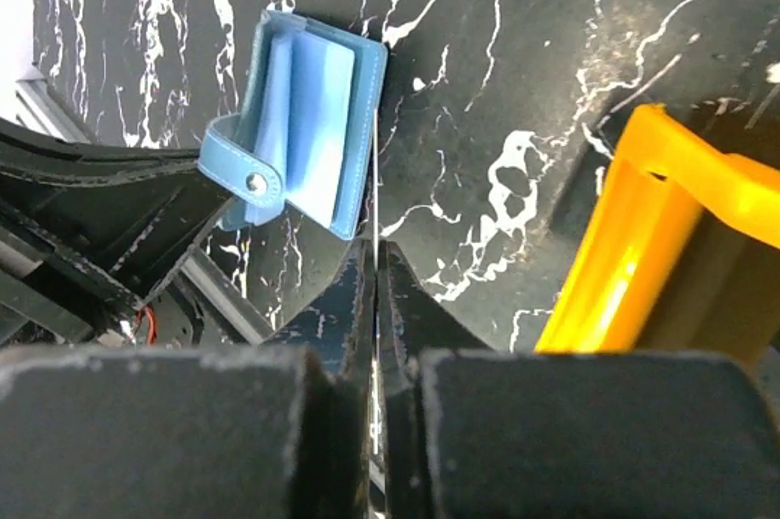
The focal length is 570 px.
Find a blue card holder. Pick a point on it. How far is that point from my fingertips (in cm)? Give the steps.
Where the fingertips would meet: at (378, 256), depth ≈ 14.9 cm
Blue card holder: at (294, 148), depth ≈ 28.5 cm
Ahead = object depth - fingertip depth = 28.5 - 14.9 = 13.6 cm
Right of the fingertips ≈ -4.4 cm
Down from the fingertips ≈ -3.7 cm
Straight-line distance = √(ahead² + right² + down²) = √(13.6² + (-4.4)² + (-3.7)²) = 14.8 cm
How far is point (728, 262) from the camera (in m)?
0.183
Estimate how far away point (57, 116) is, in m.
0.570
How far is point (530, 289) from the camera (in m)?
0.235
